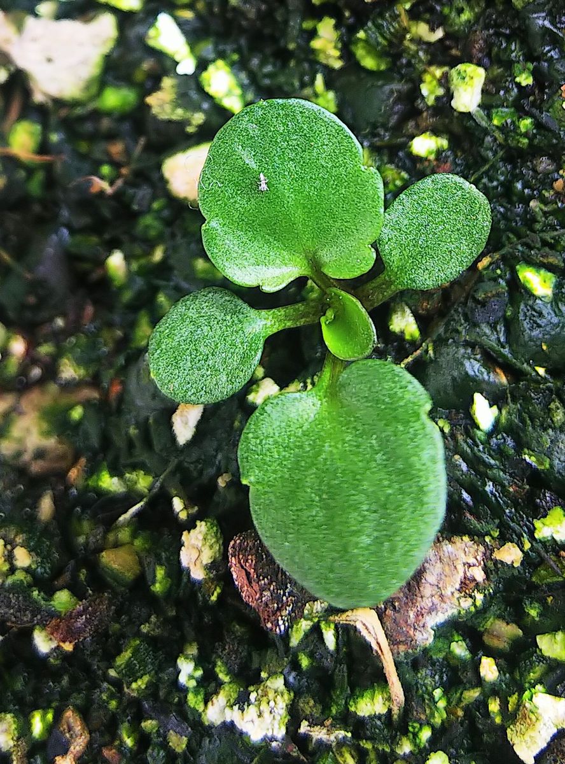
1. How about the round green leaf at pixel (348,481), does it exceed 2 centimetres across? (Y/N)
N
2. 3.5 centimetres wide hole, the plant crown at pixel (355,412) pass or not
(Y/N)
Y
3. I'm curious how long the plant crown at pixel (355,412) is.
2 centimetres
